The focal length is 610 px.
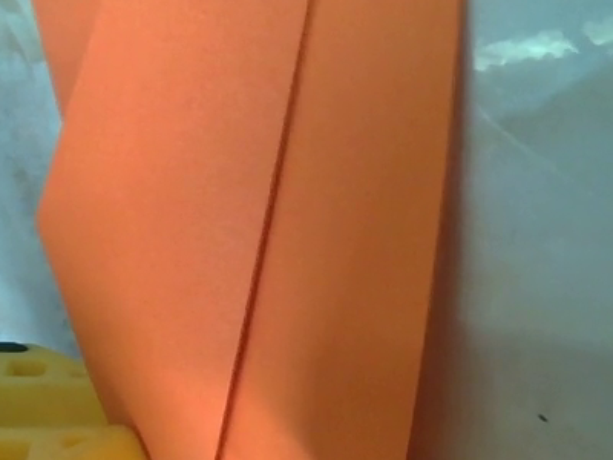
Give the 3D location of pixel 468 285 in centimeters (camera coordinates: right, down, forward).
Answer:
(1.9, 0.7, 7.1)

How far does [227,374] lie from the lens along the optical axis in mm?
95

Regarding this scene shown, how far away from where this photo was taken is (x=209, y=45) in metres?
0.082

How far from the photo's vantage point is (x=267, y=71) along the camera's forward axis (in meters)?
0.077

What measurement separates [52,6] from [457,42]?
0.271 ft

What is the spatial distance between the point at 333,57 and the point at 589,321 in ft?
0.131

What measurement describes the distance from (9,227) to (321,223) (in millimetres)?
140

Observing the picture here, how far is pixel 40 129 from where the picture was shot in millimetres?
142

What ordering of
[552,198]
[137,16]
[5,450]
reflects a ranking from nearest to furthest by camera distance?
[552,198], [137,16], [5,450]

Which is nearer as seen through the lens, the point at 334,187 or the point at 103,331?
the point at 334,187

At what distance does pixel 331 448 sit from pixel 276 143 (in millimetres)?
44

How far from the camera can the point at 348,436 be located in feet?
0.270

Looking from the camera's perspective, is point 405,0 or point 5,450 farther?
point 5,450

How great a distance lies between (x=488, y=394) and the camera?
73 mm

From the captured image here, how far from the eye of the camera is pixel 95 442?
114 millimetres

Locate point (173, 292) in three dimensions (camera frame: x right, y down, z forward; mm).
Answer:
(-22, 10, 99)

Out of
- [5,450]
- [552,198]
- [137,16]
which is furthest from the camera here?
[5,450]

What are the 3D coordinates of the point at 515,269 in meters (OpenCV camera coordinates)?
(0.023, 0.004, 0.066)

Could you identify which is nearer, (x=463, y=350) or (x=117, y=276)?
(x=463, y=350)

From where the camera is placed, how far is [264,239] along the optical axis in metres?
0.085

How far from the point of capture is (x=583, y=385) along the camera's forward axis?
64 millimetres

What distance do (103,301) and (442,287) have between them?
0.067 meters

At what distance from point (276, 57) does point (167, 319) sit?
0.048 m
